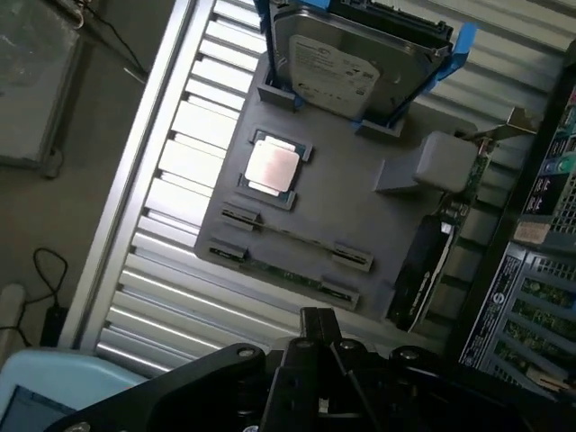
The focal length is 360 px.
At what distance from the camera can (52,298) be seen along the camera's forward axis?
1214 millimetres

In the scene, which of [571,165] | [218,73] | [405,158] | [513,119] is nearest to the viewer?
[513,119]

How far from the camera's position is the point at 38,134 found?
1.05 m

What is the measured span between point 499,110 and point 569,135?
63 mm

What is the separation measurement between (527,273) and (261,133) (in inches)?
10.59

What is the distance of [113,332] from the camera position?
0.35 meters

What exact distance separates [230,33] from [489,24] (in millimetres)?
247

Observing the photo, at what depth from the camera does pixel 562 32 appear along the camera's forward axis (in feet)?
1.09

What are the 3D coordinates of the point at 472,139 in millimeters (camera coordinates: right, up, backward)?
(138, 61, -263)

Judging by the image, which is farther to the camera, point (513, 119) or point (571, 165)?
point (571, 165)

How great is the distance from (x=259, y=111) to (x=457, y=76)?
0.631 ft

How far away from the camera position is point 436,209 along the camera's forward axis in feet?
0.96

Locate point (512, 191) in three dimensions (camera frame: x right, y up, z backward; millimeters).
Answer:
(207, 27, -322)

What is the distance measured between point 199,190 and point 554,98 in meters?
0.34

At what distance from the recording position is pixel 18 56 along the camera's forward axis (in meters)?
1.01

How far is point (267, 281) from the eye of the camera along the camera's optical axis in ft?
1.13

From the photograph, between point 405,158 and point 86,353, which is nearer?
point 405,158

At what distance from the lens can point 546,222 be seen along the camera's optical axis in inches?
11.24

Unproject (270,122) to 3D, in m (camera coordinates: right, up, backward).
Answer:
(-0.016, 0.091, -0.332)

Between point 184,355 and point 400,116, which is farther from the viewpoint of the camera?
point 184,355

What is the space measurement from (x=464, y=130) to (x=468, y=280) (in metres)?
0.14

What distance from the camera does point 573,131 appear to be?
29.3cm

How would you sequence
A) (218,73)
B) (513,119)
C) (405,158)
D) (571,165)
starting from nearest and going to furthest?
1. (513,119)
2. (405,158)
3. (571,165)
4. (218,73)
